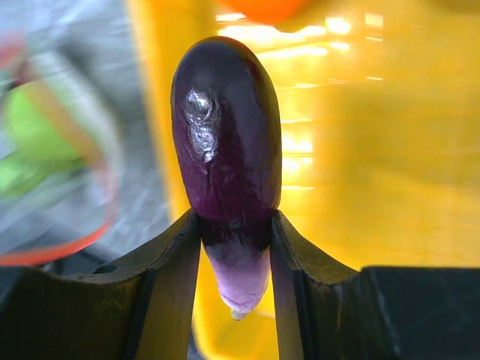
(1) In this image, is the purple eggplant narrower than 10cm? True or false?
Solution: true
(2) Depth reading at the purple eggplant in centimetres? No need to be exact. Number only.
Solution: 10
